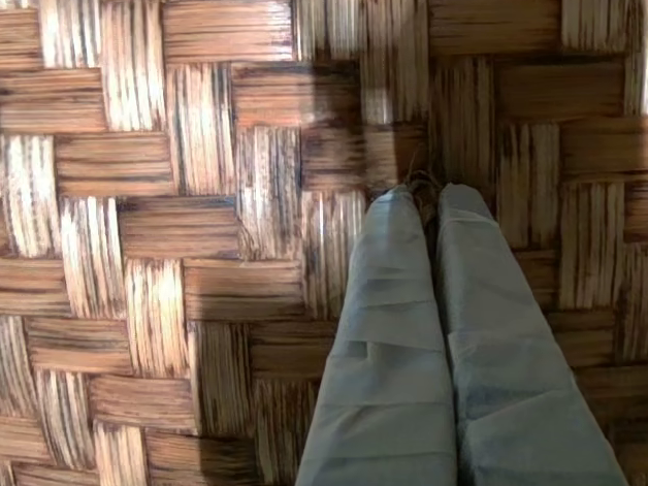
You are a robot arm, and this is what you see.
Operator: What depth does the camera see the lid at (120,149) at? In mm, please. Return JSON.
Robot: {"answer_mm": 142}
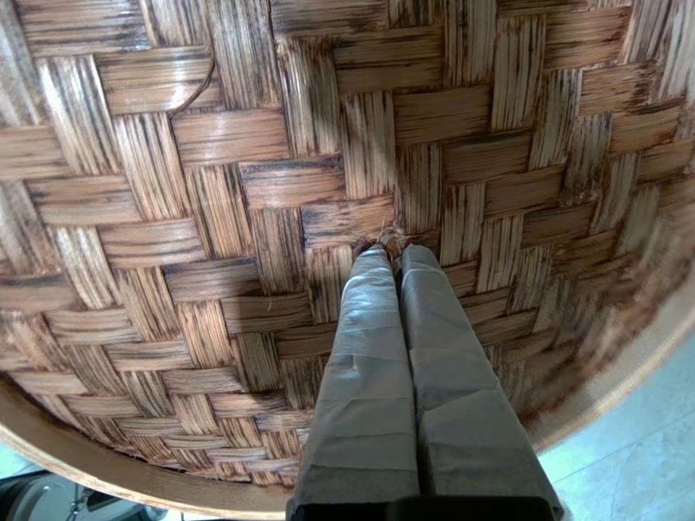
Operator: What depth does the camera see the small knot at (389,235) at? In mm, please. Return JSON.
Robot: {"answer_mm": 143}
